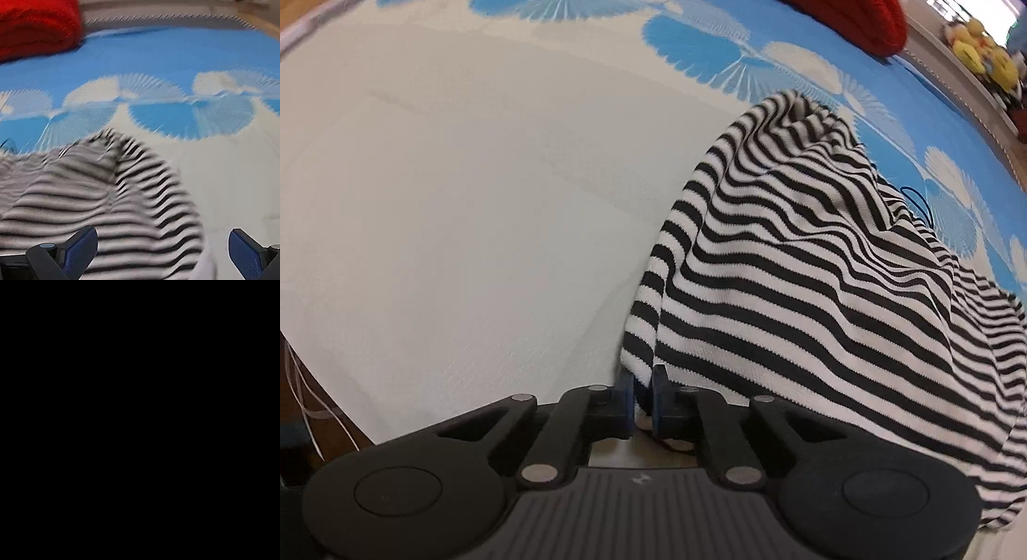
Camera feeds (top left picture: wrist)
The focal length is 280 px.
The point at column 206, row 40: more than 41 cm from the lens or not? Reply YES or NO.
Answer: YES
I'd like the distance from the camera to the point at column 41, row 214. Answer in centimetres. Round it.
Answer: 27 cm
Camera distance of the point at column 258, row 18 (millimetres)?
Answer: 1213 mm
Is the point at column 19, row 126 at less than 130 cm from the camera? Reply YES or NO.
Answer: YES
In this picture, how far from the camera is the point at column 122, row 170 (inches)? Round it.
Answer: 14 in
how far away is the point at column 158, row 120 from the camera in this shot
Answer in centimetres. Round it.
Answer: 52 cm
